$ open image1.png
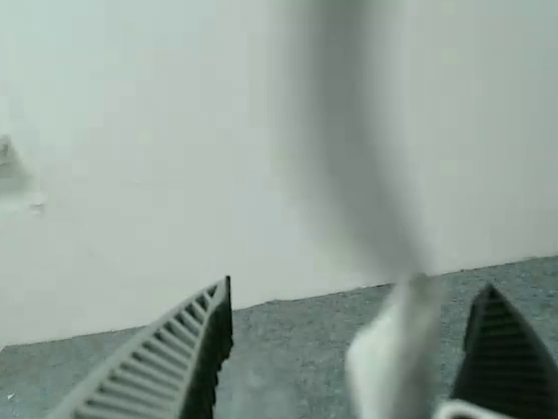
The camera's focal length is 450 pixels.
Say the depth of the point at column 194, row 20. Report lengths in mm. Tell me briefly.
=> 465 millimetres or so.
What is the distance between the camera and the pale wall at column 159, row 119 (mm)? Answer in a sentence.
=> I'd estimate 502 millimetres.
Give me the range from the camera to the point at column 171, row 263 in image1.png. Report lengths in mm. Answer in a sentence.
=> It's roughly 562 millimetres from the lens.
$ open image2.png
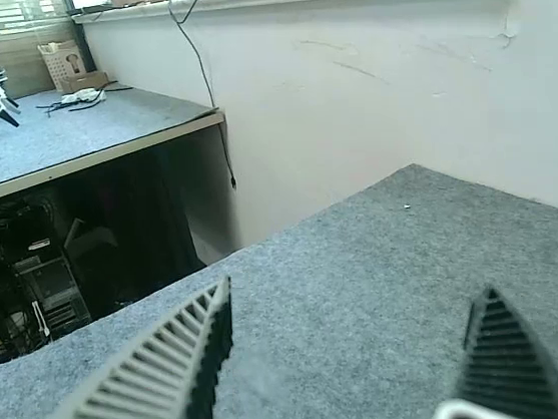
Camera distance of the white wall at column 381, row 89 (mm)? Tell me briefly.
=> 689 millimetres, roughly.
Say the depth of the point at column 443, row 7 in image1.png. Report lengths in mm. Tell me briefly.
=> Estimated at 446 millimetres.
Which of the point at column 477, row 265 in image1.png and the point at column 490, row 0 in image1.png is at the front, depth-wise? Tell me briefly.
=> the point at column 490, row 0 in image1.png
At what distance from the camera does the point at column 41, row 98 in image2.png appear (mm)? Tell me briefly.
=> 1741 millimetres.
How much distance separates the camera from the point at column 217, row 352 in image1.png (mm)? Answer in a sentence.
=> It's roughly 104 millimetres from the lens.
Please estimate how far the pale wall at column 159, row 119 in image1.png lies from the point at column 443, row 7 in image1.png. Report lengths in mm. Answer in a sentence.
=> My estimate is 315 millimetres.
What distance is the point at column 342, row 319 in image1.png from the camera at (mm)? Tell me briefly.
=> Approximately 503 millimetres.
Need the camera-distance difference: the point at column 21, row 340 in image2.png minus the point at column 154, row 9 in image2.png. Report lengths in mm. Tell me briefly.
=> Just about 210 millimetres.
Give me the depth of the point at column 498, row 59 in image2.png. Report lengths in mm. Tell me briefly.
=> About 521 millimetres from the camera.
